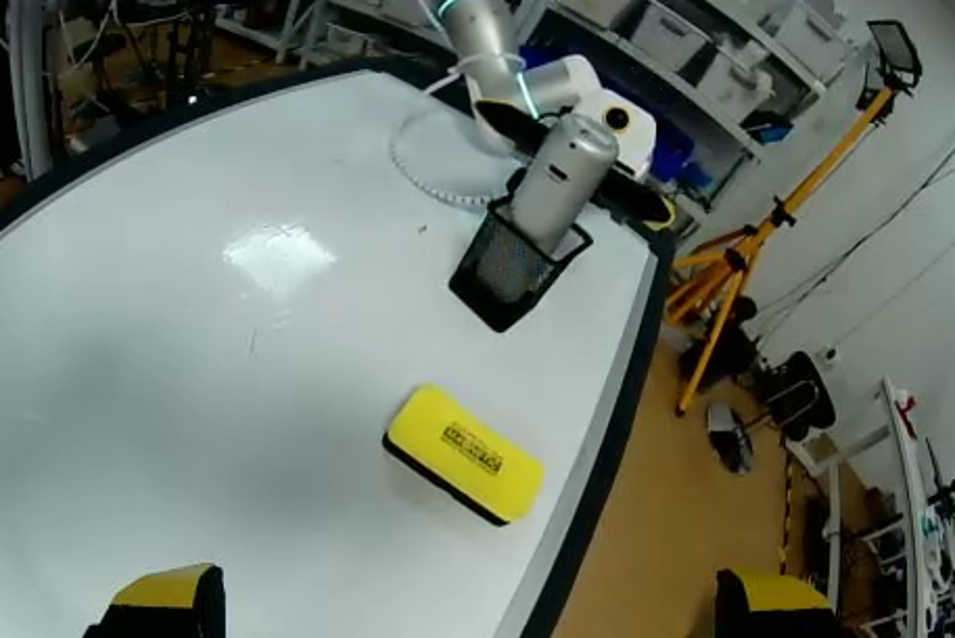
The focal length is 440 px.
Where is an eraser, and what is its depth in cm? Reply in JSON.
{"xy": [464, 452], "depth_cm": 29.4}
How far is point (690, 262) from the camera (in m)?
1.737
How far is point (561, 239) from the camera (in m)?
0.340
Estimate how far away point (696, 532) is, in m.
1.454
